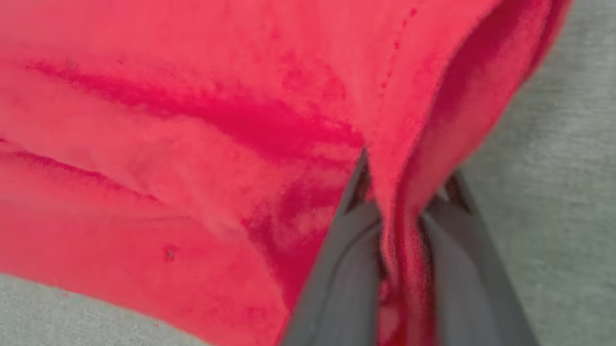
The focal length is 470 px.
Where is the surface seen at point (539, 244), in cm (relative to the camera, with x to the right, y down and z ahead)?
(6.2, 2.0, 11.9)

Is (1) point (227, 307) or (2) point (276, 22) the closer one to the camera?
(2) point (276, 22)

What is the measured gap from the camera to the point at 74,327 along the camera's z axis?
0.682 feet

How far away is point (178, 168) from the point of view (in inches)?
6.07

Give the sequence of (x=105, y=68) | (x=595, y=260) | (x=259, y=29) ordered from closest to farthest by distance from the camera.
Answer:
(x=595, y=260) → (x=259, y=29) → (x=105, y=68)

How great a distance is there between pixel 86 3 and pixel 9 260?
0.116 m

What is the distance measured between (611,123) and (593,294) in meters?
0.045

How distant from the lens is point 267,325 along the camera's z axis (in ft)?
0.503

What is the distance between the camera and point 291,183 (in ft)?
0.449

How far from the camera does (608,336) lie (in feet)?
0.369

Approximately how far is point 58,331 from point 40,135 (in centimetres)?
8.0

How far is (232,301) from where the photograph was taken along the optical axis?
16.1cm

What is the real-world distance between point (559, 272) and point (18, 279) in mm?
219

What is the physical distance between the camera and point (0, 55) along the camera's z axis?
206 millimetres

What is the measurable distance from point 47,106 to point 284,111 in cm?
10.2

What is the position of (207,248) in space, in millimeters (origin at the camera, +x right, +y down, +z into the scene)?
(-32, 24, 167)

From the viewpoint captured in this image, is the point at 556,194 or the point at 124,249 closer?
the point at 556,194

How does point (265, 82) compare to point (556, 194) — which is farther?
point (265, 82)

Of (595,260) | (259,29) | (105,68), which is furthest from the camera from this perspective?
(105,68)

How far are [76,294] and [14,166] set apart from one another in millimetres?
56

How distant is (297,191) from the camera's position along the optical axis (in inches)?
5.36

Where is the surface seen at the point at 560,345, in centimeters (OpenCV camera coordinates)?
(6.7, 4.7, 11.9)

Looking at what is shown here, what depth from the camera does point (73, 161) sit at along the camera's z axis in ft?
0.602
